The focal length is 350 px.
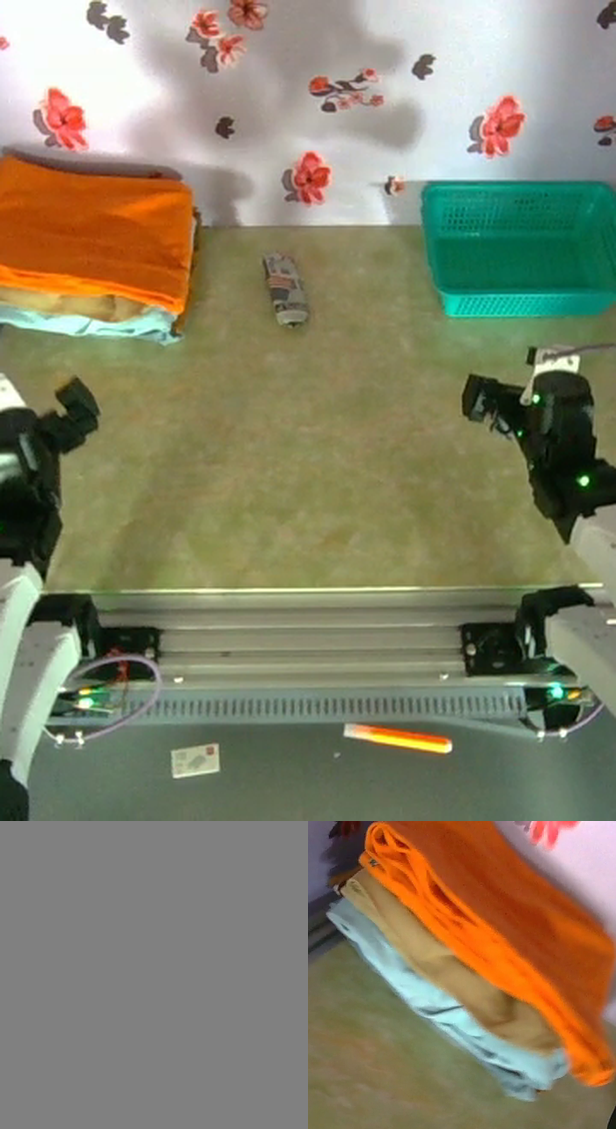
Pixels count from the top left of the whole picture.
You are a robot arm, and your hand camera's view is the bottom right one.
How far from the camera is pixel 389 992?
0.44 m

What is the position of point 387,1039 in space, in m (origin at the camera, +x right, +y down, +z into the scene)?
(-0.087, 0.075, 0.396)

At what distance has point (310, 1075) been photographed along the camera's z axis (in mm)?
327

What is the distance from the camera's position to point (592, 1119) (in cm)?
46.1

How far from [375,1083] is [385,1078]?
1.3 centimetres

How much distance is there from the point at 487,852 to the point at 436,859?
143mm

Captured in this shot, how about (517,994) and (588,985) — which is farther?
(588,985)

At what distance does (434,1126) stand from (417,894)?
0.24 meters

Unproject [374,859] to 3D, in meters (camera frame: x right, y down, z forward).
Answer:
(-0.090, -0.118, 0.353)

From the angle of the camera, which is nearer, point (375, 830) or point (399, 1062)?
point (375, 830)

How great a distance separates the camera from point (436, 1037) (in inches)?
16.95

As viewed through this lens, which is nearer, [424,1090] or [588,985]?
[424,1090]

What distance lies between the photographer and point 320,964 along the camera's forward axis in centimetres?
42.3

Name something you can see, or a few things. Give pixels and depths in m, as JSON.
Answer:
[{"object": "tan folded garment", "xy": [447, 967], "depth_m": 0.367}, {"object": "trousers", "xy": [509, 911], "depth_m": 0.420}]

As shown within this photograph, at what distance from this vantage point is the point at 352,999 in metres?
0.41

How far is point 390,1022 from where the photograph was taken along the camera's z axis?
414mm

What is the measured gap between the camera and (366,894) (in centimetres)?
35.5

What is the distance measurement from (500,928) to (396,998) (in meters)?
0.17
